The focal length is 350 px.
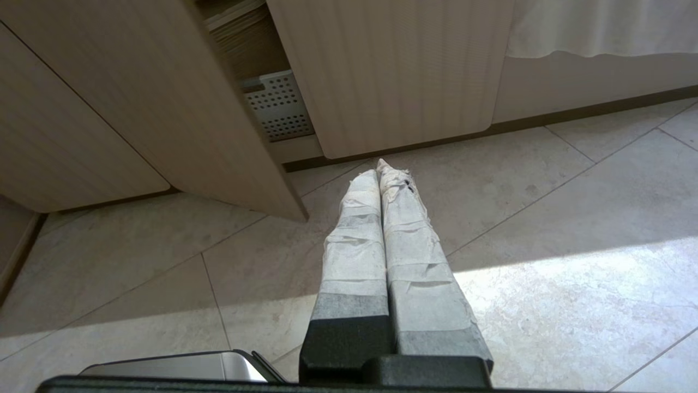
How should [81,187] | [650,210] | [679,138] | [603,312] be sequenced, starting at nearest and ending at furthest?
[603,312] → [650,210] → [679,138] → [81,187]

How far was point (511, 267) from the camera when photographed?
711mm

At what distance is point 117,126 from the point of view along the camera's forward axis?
2.444 ft

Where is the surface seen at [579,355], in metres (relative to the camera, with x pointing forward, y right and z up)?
(0.605, 0.395, -0.278)

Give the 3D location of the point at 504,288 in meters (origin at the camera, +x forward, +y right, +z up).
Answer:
(0.691, 0.299, -0.182)

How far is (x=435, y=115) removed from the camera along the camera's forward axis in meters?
0.81

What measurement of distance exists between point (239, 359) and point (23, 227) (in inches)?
37.15

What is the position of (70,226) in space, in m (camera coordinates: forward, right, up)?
(1.004, -0.817, -0.088)

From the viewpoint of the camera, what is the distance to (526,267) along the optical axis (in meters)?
0.70

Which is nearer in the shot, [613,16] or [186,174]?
[613,16]

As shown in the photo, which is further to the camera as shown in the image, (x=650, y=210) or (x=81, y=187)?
(x=81, y=187)

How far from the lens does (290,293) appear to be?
0.77 metres

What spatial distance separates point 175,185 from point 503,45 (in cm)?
83.3

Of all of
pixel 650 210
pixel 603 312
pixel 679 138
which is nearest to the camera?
pixel 603 312

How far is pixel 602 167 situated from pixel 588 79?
0.20 metres

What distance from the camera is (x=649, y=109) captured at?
2.831ft

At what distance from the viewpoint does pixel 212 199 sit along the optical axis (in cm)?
96.1

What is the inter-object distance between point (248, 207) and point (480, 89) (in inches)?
24.10

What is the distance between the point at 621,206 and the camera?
2.426 ft

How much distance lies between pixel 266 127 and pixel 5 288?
806 mm

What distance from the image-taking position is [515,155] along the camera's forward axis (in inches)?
33.75

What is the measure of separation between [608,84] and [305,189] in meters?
0.76

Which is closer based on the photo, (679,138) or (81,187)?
(679,138)
